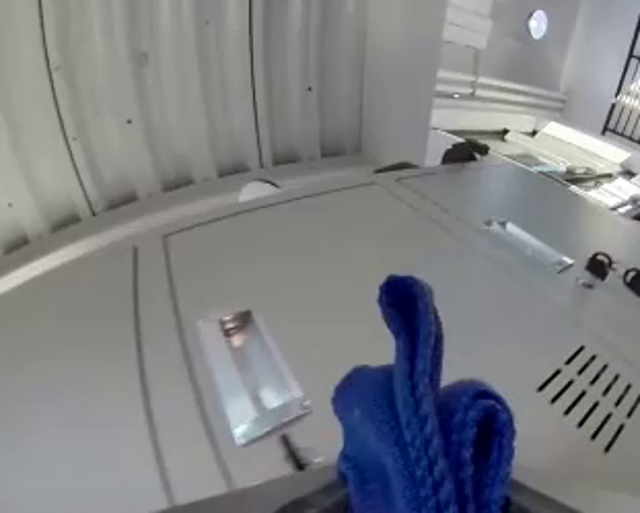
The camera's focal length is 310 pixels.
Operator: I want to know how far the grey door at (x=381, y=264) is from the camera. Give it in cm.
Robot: The range from the camera to the grey door at (x=381, y=264) is 26.7 centimeters.
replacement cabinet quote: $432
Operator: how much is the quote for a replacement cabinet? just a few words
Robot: $432
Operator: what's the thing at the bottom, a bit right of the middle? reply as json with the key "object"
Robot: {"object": "blue cloth"}
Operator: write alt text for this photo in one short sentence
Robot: a folded blue cloth held in front of a grey metal cabinet with shiny handles.
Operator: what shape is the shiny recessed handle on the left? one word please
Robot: rectangular
